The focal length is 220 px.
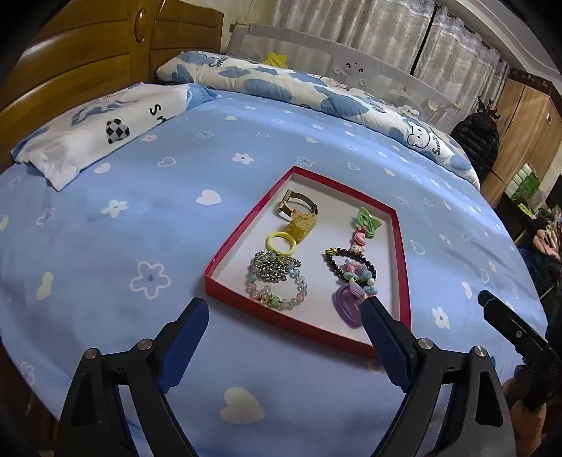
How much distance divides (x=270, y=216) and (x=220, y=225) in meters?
0.073

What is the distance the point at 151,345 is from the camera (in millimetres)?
66

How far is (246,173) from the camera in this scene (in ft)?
1.203

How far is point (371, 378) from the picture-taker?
0.167m

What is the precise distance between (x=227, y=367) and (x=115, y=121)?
1.779 ft

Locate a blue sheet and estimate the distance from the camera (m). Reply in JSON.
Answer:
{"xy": [140, 228], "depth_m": 0.224}

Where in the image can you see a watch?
(299, 203)

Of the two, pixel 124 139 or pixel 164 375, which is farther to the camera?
pixel 124 139

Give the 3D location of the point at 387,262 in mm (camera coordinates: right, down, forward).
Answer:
(153, 32, 293)

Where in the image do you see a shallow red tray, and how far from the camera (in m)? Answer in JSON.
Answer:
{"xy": [242, 225], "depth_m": 0.237}

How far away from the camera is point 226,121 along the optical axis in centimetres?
52.6

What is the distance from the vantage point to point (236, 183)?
338 millimetres

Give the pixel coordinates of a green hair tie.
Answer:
[366, 219]

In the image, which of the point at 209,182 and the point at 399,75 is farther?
the point at 399,75

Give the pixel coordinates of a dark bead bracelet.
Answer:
(347, 260)

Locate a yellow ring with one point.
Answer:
(279, 242)

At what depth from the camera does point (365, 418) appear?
0.137 meters

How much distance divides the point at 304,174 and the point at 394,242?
0.200 metres

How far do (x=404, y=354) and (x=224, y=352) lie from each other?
0.475 feet

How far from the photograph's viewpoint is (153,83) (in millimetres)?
679

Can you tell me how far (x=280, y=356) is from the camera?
0.170 m

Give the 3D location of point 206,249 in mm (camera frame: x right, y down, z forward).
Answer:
(-86, 10, 231)
